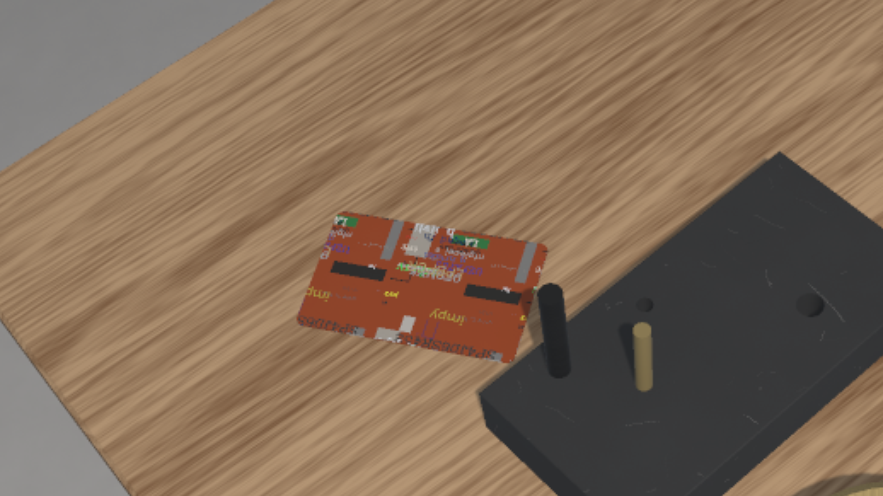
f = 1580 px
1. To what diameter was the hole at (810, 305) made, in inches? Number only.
0.4
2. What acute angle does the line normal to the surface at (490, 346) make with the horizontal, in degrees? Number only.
90
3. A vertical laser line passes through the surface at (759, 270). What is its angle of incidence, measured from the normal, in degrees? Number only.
0
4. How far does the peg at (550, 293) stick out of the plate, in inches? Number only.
1.8
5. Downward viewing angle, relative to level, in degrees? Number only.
54
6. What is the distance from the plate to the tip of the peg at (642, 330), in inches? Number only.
1.3
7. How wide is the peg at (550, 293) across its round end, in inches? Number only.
0.3
